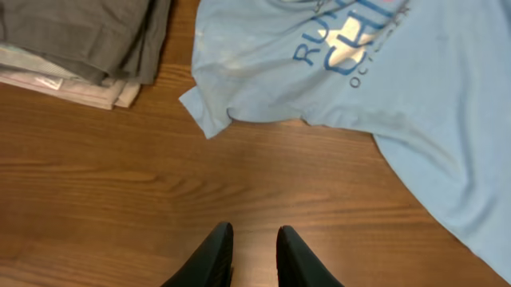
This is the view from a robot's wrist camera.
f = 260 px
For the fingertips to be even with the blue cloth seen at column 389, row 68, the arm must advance 11.3 inches.
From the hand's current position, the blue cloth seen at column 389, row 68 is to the right.
